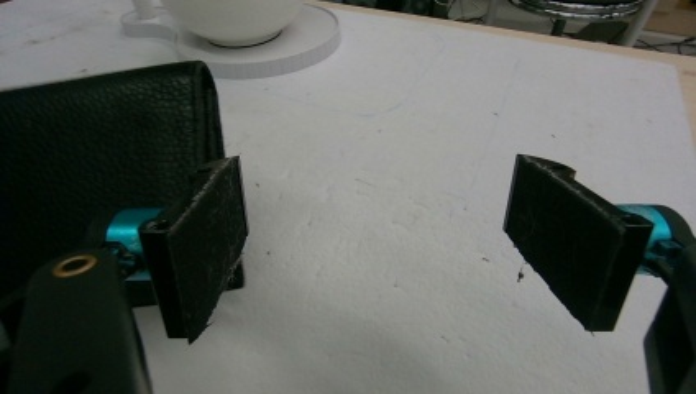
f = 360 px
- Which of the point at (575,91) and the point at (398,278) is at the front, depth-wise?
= point at (398,278)
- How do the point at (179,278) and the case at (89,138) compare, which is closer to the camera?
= point at (179,278)
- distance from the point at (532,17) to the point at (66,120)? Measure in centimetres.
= 249.2
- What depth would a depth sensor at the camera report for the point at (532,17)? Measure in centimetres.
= 207.6
